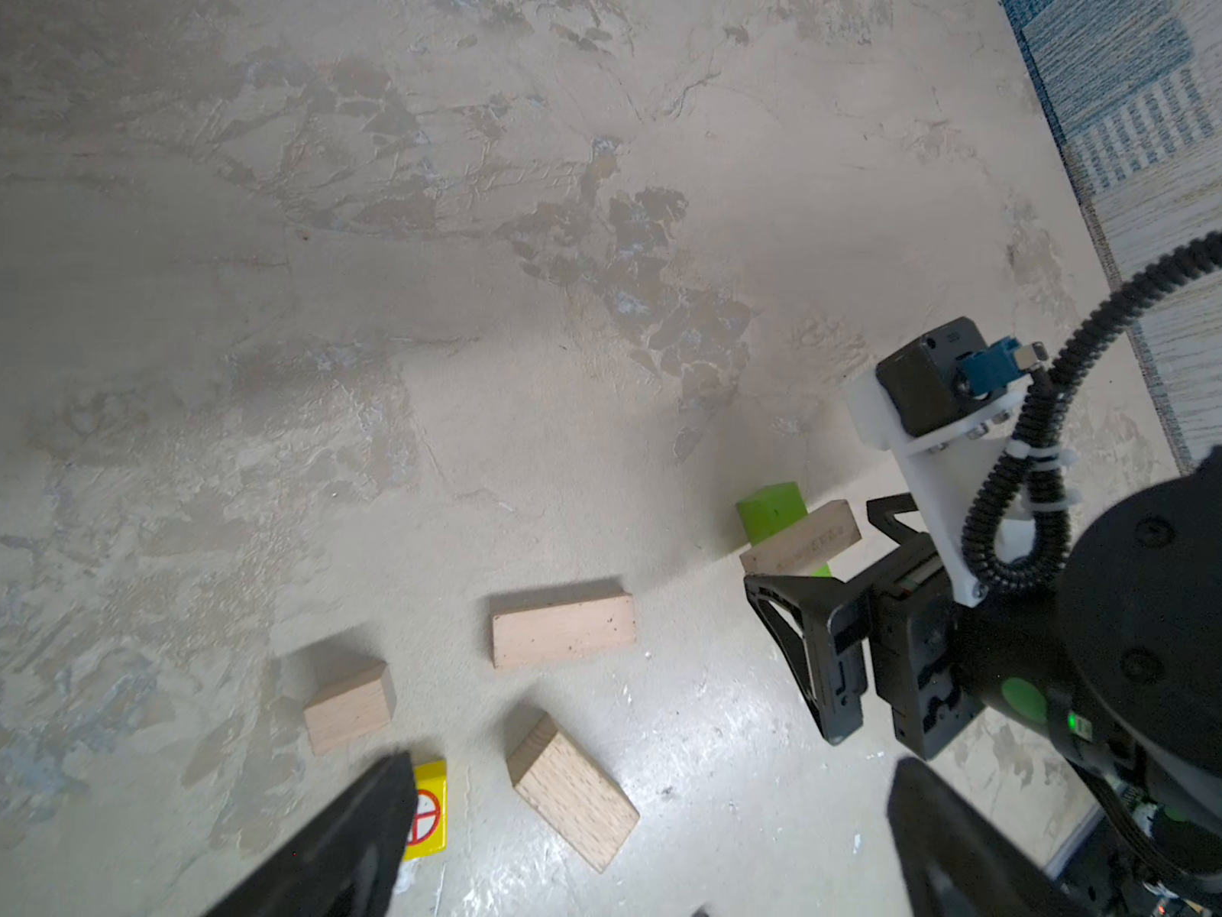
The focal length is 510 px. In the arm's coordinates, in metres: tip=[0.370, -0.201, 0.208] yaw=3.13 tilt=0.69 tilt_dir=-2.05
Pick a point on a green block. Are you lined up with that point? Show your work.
Green block: at (770, 510)
Where the gripper would land if it went straight down: (518, 594)
Gap right in the image ≈ 0.143 m
Gap up in the image ≈ 0.042 m
Image right, in the arm's axes = (cos(yaw), sin(yaw)) = (cos(3.13), sin(3.13)) = (-1.000, 0.012)
Image up, in the arm's axes = (-sin(yaw), cos(yaw)) = (-0.012, -1.000)
Move = gap right * image right + gap up * image up = 0.143 * (-1.000, 0.012) + 0.042 * (-0.012, -1.000) = (-0.144, -0.040) m
Target = tip + move = (0.370, -0.201) + (-0.144, -0.040) = (0.226, -0.241) m
Length of the move = sqrt((-0.144)^2 + (-0.040)^2) = 0.149 m
Lined up (within 0.02 m)? 0.149 >= 0.02, so no
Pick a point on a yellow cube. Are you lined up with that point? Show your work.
Yellow cube: at (429, 835)
Where the gripper would land if it went straight down: (518, 594)
Gap right in the image ≈ -0.039 m
Gap up in the image ≈ -0.093 m
Image right, in the arm's axes = (cos(yaw), sin(yaw)) = (cos(3.13), sin(3.13)) = (-1.000, 0.012)
Image up, in the arm's axes = (-sin(yaw), cos(yaw)) = (-0.012, -1.000)
Move = gap right * image right + gap up * image up = -0.039 * (-1.000, 0.012) + (-0.093) * (-0.012, -1.000) = (0.040, 0.093) m
Target = tip + move = (0.370, -0.201) + (0.040, 0.093) = (0.410, -0.108) m
Length of the move = sqrt(0.040^2 + 0.093^2) = 0.101 m
Lined up (within 0.02 m)? 0.101 >= 0.02, so no
